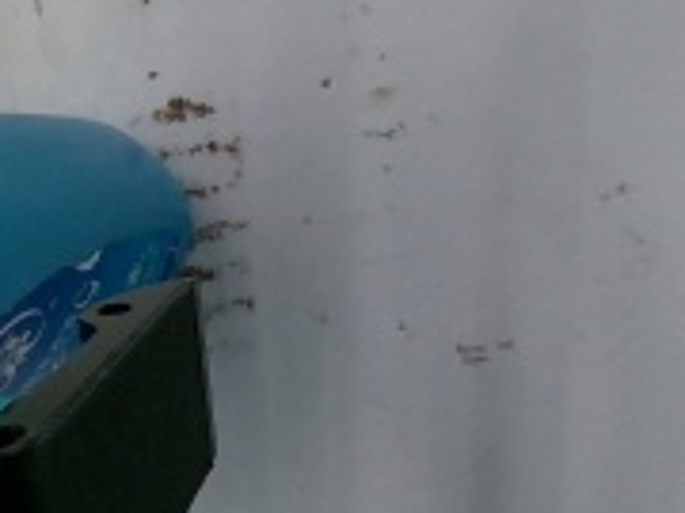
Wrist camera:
Tell me the distance between the camera and pixel column 127, row 454. In mm, please.
86
Tell me the distance between the camera and pixel column 489, row 112. In mm, please.
220
Tell me the distance between the camera and pixel column 62, row 77. In mm, please.
239
Tell me the distance between the camera and pixel column 500, row 431. In mm, please.
229
Tell me the distance between the camera and pixel column 108, row 104. In mm, please.
238
Tell me the distance between the camera and pixel column 51, row 495. In mm, please.
71
depth of pixel column 603, row 134
In mm, please.
215
Roughly how far is pixel column 127, row 454 from pixel column 108, row 104 in the actual scene? In mm, please.
169
